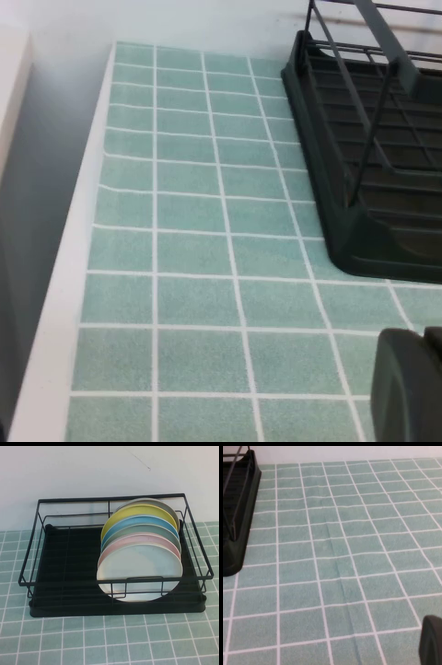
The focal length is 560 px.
* **range the surface at column 76, row 66 to the surface at column 379, row 255:** 36 centimeters.
* **nearest to cam (the surface at column 288, row 83|the surface at column 391, row 260):** The surface at column 391, row 260.
* **lens-to-surface at column 379, row 255 distance:** 37 centimeters.
* **the surface at column 57, row 19 depth from viewpoint:** 53 centimeters.
* **nearer the camera, the surface at column 311, row 186 or the surface at column 175, row 26:** The surface at column 311, row 186.
* **range to the surface at column 76, row 66:** 56 centimeters.
